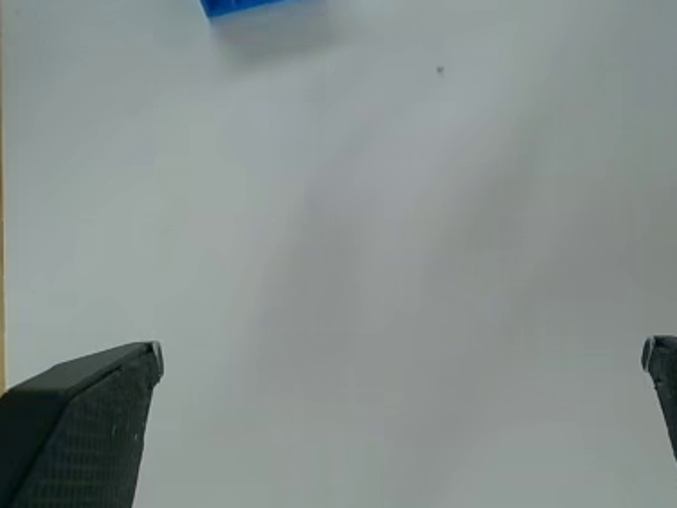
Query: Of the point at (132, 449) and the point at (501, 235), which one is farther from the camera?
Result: point at (501, 235)
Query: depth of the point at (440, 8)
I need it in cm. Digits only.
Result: 18.7
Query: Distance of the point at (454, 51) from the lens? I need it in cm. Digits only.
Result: 18.1
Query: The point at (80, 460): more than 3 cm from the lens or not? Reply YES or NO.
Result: YES
